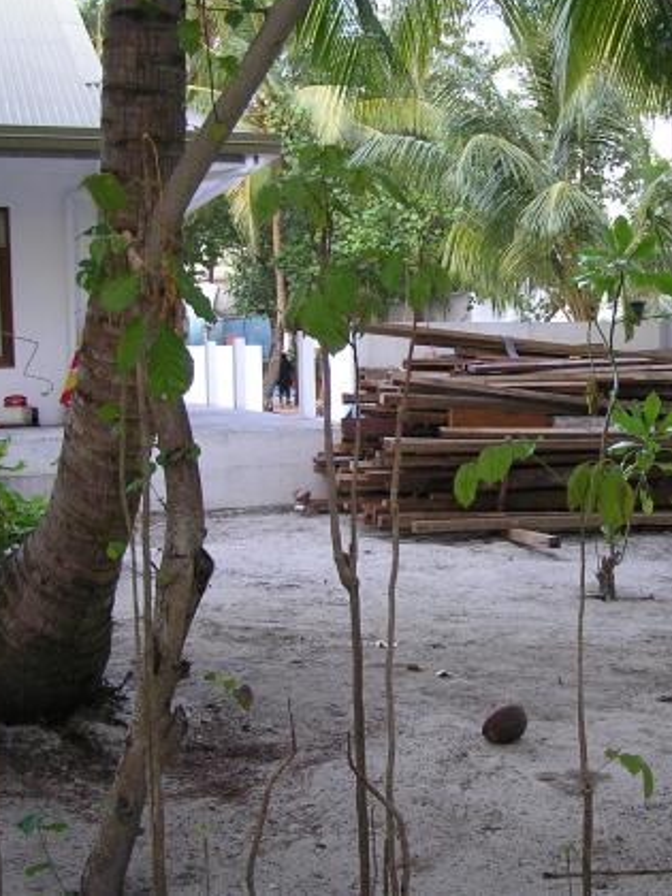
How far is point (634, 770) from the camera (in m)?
2.780
